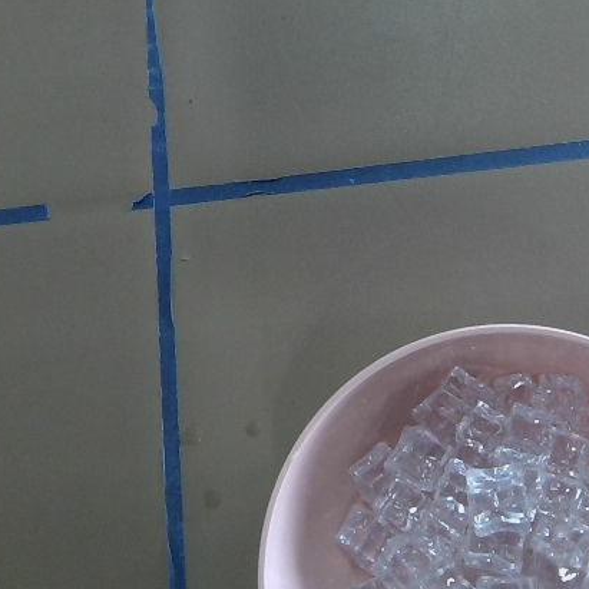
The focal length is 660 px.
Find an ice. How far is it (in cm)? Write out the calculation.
Location: (367, 473)
Edge pixels: (361, 458), (387, 483)
Span in the image = sqrt((387 - 361)^2 + (483 - 458)^2) = 36 px
Physical span: about 1.7 cm
Depth = focal length * physical span / span in the image = 660 * 1.7 / 36 = 31.2 cm
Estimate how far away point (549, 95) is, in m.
0.374
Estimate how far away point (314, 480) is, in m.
0.300
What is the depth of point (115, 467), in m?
0.381
